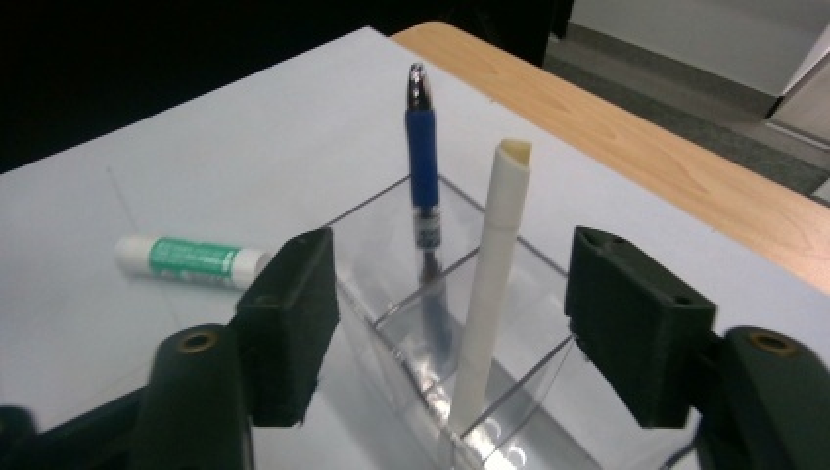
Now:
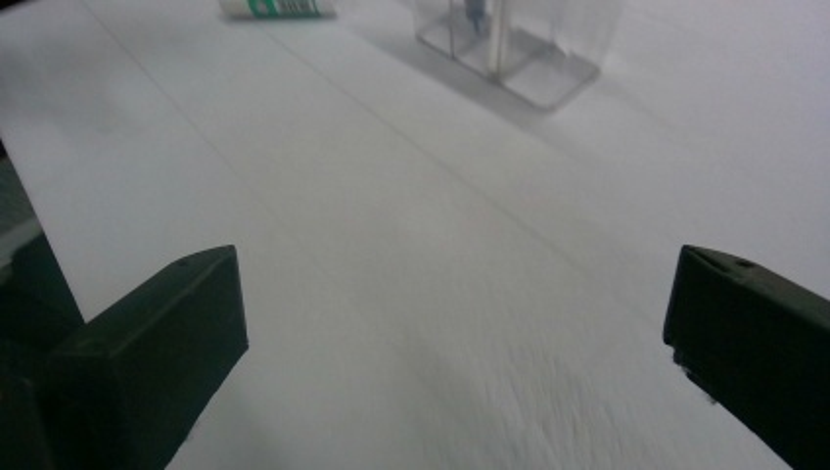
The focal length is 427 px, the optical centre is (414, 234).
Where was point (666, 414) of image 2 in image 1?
out of view
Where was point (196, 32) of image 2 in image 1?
[85, 290]
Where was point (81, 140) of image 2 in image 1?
out of view
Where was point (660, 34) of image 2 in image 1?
hidden
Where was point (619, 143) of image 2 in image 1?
out of view
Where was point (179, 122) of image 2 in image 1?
out of view
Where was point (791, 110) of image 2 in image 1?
out of view
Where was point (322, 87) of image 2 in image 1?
hidden
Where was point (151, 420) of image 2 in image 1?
on the gripper
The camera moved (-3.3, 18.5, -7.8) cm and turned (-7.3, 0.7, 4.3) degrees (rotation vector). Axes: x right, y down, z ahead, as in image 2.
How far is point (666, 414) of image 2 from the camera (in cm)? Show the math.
Same point in image 1: out of view, so can't triangulate
Depth by eye ≈ 17.2 cm
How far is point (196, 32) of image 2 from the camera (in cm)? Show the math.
Same point in image 1: (85, 290)
Lens distortion: small
With the camera's turn undone = (85, 290) rotated by (7.3, -0.7, -4.3) degrees = (84, 260)
Disparity in y = 260 - 32 = 228 px
Pixels from centre = 260 - 234 = 26 px
Depth = (focal length * move down - pixels from centre * move ahead) / disparity = (427 * 18.5 - 26 * (-7.8)) / 228 = (7899.5 - (-202.8)) / 228 = 8102.3 / 228 = 35.5 cm
